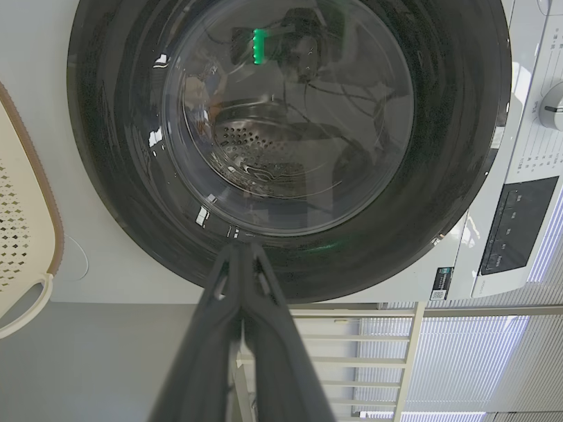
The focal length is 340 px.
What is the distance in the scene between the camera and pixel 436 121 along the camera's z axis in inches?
14.03

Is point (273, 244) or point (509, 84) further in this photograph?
point (273, 244)

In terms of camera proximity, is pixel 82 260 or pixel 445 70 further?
pixel 82 260

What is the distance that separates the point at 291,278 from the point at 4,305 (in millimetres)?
337

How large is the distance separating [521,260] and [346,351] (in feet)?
5.09

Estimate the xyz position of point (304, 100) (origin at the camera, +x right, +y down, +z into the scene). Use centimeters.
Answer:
(2.5, -12.7, 38.8)

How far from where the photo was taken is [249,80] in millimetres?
384

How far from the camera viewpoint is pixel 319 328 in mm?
1784

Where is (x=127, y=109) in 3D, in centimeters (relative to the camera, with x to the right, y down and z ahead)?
(-16.7, -11.0, 34.5)

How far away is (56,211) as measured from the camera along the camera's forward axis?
0.42 m

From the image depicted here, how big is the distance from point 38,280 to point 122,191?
16.0 centimetres

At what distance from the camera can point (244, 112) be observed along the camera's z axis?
402mm

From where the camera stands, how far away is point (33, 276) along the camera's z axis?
1.304ft

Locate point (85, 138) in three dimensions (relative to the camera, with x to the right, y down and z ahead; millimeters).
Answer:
(-218, -80, 352)

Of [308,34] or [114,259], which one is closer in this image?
[308,34]

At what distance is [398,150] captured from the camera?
389 mm

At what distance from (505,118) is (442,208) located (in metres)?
0.11

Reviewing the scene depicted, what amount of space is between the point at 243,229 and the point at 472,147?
0.888 ft

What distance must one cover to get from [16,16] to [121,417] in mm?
887

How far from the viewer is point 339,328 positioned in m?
1.78

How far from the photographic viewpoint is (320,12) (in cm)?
33.7
